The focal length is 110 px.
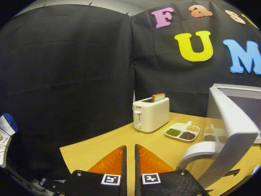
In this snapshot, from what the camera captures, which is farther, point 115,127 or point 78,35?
point 115,127

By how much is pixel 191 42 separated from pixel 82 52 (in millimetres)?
843

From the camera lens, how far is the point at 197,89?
0.668 meters

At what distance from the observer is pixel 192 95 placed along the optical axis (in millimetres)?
700

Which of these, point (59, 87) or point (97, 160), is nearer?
point (97, 160)

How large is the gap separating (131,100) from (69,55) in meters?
0.706

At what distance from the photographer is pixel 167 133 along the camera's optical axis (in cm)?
42.6

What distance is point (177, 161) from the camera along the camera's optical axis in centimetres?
25.2

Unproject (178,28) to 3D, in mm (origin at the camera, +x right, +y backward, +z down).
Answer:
(413, -682, -706)

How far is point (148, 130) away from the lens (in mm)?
457

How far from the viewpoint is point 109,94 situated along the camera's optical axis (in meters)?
0.877

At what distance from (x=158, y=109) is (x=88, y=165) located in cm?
39.0

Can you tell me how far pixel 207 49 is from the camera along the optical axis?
0.559 metres

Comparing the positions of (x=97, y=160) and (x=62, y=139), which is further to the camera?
(x=62, y=139)

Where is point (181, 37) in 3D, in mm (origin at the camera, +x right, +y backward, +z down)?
(419, -683, -587)

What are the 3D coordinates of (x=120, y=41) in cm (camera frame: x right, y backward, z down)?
(-9.3, -90.4, -62.3)

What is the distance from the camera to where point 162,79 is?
2.809 ft

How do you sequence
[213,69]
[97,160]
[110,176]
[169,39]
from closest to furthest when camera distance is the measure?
[110,176], [97,160], [213,69], [169,39]

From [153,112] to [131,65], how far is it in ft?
2.305

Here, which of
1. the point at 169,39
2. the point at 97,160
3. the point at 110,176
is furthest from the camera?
the point at 169,39

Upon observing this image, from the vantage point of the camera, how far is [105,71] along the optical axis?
33.03 inches

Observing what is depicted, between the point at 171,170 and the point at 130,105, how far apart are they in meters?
0.934

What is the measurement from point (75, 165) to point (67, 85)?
0.601m
